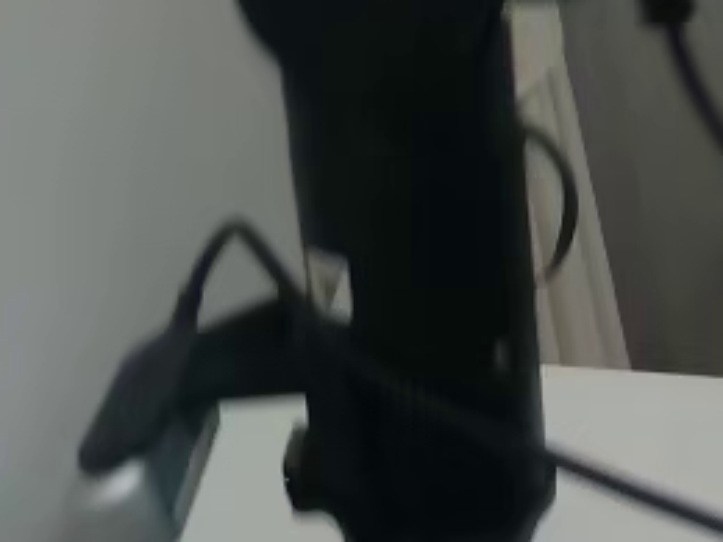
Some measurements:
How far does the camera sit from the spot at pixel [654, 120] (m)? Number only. 1.173
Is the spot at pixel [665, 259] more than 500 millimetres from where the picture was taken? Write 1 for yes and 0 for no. 1
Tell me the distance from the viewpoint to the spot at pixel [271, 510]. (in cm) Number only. 80.6
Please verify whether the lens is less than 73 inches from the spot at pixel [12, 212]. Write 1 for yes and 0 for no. 1
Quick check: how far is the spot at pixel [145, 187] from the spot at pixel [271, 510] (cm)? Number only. 22.1
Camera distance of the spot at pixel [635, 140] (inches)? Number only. 46.8
